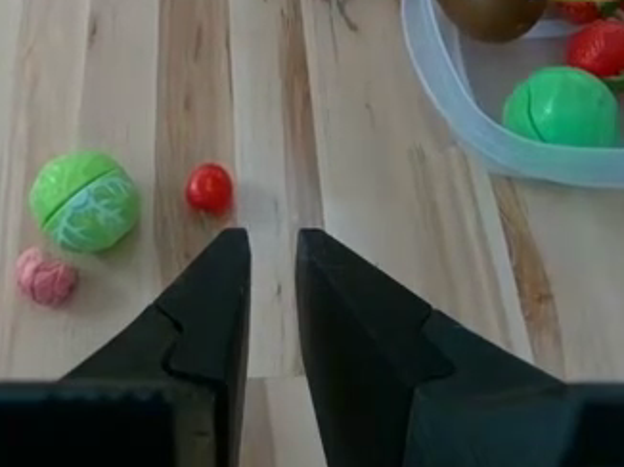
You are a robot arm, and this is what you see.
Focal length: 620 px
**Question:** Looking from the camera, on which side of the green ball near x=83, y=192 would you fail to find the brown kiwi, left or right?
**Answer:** Left

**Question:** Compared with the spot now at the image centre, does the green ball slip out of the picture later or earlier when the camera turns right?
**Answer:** Earlier

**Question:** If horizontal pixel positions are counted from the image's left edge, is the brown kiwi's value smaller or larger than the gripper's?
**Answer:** Larger

